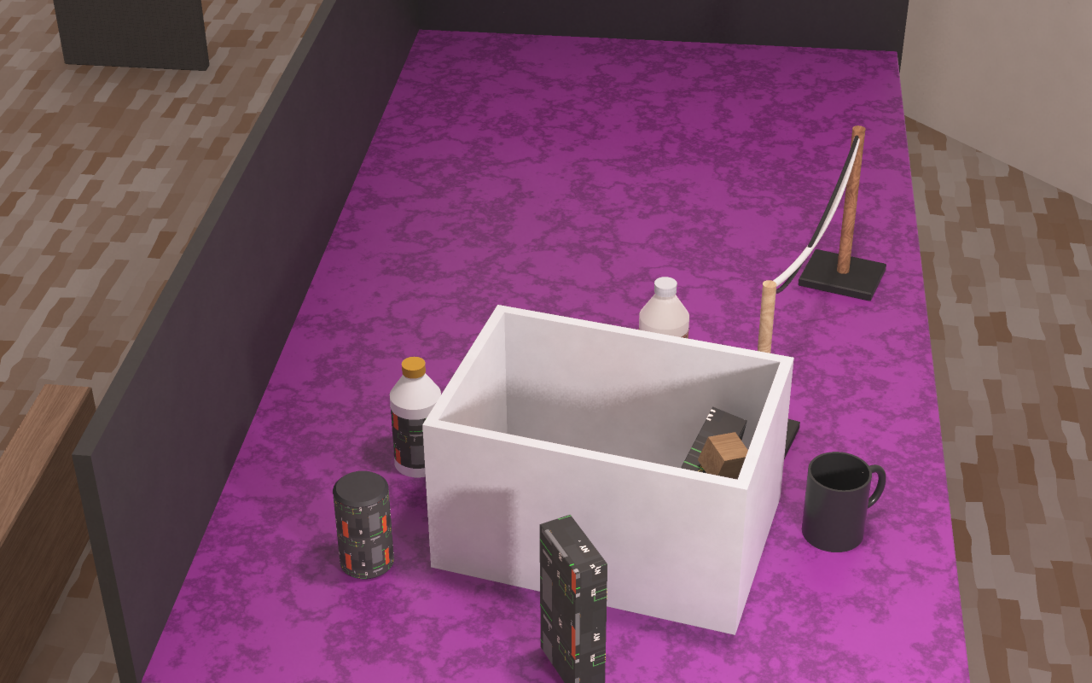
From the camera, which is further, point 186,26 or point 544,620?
point 186,26

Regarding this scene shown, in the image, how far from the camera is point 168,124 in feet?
15.727

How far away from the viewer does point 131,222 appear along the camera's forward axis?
4353mm

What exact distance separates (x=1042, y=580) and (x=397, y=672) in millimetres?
1733

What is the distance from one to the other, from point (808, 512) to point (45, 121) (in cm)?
334.3

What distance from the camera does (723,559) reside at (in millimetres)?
1914

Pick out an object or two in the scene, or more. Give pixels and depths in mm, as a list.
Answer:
- mug (839, 500): 2041 mm
- box (572, 602): 1815 mm

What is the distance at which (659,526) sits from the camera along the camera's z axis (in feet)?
6.286

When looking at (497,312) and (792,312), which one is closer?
(497,312)

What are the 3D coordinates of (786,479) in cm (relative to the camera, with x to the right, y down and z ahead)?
(31.3, 17.9, 220.4)

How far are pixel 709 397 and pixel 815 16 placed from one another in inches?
53.34

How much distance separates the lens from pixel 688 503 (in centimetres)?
188.4

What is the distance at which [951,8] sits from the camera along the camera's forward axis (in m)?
4.535

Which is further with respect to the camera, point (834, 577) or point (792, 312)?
point (792, 312)

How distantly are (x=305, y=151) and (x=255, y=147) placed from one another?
0.264 meters

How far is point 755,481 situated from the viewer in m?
1.902

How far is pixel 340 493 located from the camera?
1.997m

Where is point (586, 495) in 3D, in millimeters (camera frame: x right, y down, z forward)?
(46, 175, 1925)
